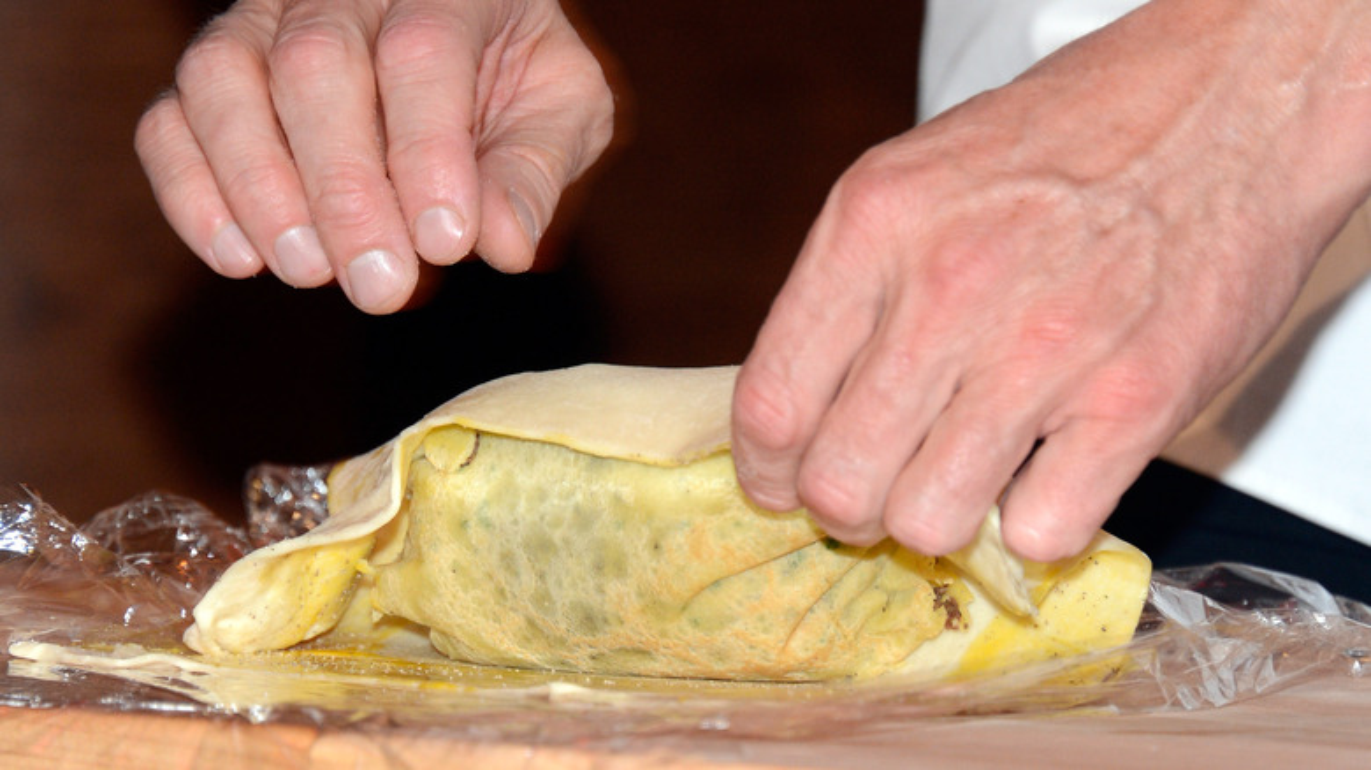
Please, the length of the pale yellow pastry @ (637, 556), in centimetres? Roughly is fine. 17
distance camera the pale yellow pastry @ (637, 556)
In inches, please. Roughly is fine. 16
